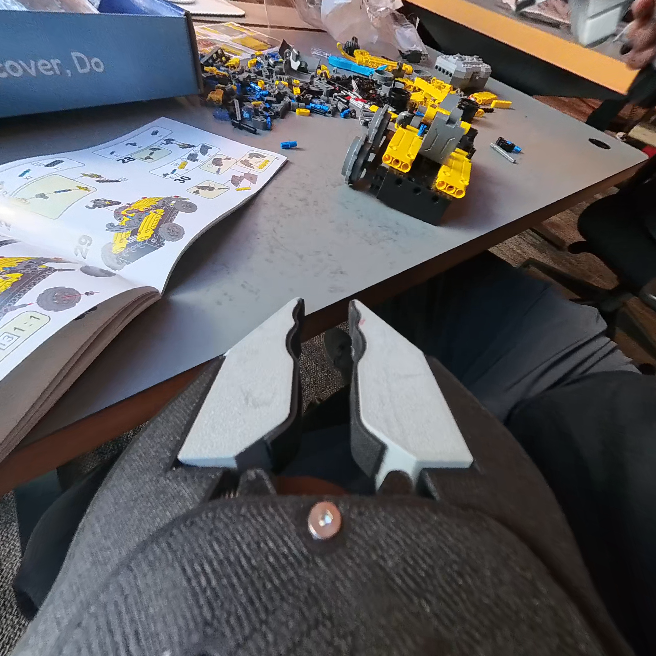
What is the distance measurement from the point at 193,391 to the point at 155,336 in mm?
77

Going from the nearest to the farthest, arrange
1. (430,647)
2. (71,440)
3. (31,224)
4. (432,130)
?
(430,647) → (71,440) → (31,224) → (432,130)

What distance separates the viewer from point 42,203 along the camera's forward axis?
0.514 feet

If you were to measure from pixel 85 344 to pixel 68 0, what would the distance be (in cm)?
34.3

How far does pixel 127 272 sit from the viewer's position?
151 mm

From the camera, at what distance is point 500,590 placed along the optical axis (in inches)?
1.66

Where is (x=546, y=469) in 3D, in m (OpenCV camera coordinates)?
(0.141, 0.091, 0.178)

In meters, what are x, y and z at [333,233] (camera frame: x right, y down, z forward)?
(0.004, -0.071, 0.208)

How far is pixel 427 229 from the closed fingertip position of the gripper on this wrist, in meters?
0.134

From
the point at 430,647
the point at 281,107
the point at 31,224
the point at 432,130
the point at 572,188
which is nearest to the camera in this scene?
the point at 430,647

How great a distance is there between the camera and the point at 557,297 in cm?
34.0

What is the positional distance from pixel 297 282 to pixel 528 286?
0.325 metres

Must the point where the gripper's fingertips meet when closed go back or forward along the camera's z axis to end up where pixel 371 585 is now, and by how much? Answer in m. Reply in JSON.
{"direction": "back", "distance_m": 0.110}

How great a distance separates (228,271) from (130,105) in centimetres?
23.7

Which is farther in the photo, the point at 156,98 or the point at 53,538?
the point at 156,98

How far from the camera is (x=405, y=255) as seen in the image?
0.208 m

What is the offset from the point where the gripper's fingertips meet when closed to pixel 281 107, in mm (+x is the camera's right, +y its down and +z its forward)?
(-51, -228, 151)

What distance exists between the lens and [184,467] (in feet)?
0.205

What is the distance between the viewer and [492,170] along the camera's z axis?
0.321 m

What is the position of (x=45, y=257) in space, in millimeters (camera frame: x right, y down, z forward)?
(-137, -35, 134)

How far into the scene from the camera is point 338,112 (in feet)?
1.113

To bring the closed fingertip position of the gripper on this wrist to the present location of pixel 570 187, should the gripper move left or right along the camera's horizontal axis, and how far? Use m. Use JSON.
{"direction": "right", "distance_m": 0.290}

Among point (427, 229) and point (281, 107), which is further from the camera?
point (281, 107)

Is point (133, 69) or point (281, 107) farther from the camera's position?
point (281, 107)

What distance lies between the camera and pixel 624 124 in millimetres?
983

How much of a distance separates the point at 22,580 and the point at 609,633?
1.284ft

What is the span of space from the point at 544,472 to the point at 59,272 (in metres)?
0.292
